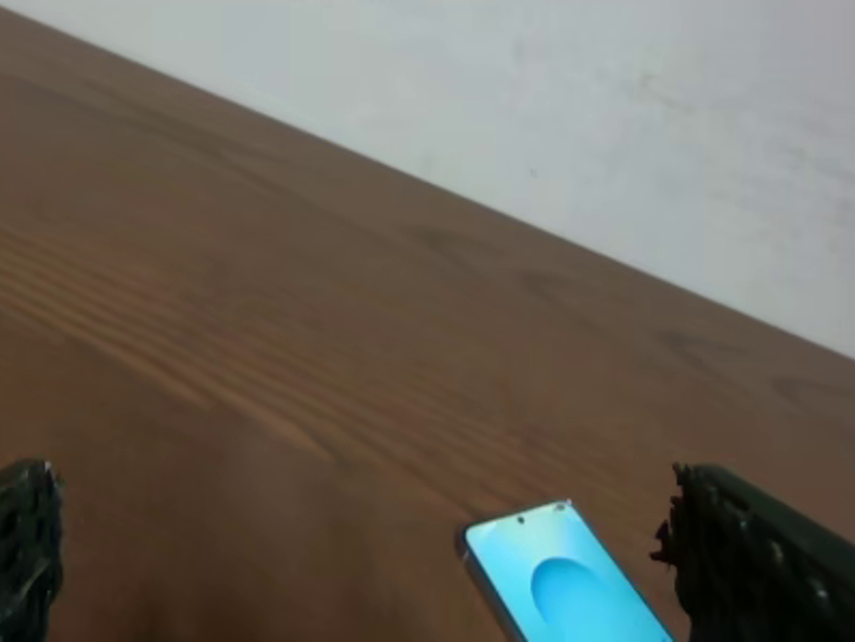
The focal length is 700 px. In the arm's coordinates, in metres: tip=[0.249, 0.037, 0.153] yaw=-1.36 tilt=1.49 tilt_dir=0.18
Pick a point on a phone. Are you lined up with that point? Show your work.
Phone: at (561, 595)
Spot straight below the gripper: below the picture
Offset right in the picture ≈ 0.141 m
Offset up in the picture ≈ 0.111 m
Picture right, in the arm's axes = (cos(yaw), sin(yaw)) = (cos(-1.36), sin(-1.36)) = (0.209, -0.978)
Picture up, in the arm's axes = (-sin(yaw), cos(yaw)) = (0.978, 0.209)
Move = offset right · picture right + offset up · picture up = 0.141 · (0.209, -0.978) + 0.111 · (0.978, 0.209) = (0.138, -0.115) m
Goal = tip + move = (0.249, 0.037) + (0.138, -0.115) = (0.387, -0.078) m
Length of the move = √(0.138² + (-0.115)²) = 0.180 m
Lined up (within 0.02 m)? 0.180 ≥ 0.02, so no
